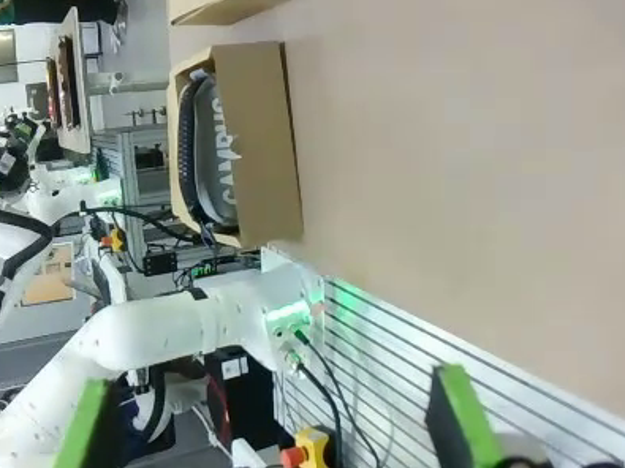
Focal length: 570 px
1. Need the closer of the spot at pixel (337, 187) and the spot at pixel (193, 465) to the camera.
the spot at pixel (337, 187)
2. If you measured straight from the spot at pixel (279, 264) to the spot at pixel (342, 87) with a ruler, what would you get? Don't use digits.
twenty-two inches
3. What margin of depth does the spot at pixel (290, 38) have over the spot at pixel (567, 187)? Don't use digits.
eleven inches
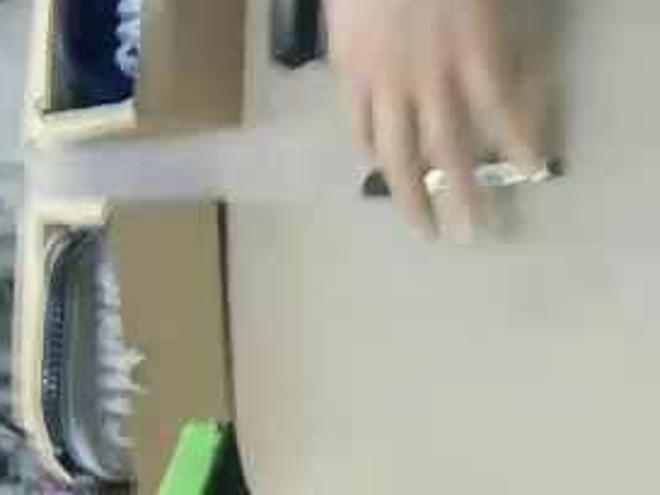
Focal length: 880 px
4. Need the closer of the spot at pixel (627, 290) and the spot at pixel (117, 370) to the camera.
the spot at pixel (627, 290)
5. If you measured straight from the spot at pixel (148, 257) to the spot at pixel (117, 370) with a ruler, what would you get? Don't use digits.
six inches
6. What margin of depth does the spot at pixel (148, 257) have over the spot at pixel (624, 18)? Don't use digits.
nine inches
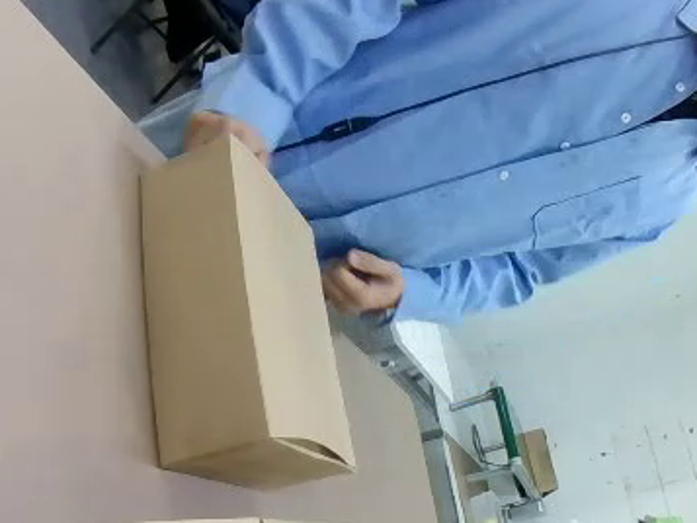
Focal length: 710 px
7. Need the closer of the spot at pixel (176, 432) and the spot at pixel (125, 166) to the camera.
the spot at pixel (176, 432)
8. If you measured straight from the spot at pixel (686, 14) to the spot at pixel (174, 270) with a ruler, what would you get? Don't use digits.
twenty-four inches
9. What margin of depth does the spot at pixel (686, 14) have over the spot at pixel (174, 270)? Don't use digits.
eight inches
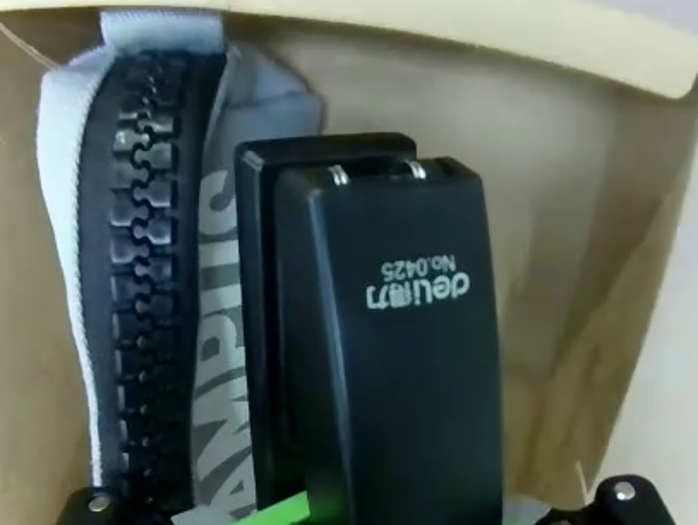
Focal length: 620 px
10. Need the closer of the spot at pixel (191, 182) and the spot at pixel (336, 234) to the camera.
the spot at pixel (336, 234)
